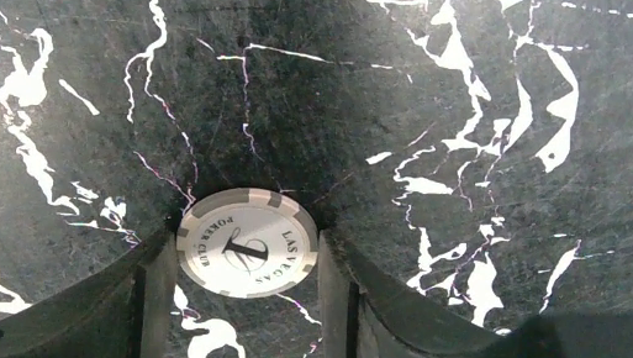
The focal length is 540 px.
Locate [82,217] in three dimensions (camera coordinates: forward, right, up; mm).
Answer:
(142, -64, -11)

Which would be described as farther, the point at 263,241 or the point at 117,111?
the point at 263,241

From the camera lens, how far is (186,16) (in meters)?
0.11

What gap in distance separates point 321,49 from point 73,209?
0.260 ft

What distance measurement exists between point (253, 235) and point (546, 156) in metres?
0.08

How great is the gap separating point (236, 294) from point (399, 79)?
0.262 feet

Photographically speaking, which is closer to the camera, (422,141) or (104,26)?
(104,26)

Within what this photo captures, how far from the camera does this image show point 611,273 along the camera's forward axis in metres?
0.17

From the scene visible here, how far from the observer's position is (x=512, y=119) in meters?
0.13

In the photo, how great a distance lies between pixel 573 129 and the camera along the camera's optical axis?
0.14m

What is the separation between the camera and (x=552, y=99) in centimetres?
13.1

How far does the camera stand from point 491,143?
0.14 metres

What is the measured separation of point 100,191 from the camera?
0.14 meters

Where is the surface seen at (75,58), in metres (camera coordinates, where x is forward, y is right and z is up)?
(0.115, -0.054, 0.027)

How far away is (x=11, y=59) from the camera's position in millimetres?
114

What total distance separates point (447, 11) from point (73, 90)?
0.09m
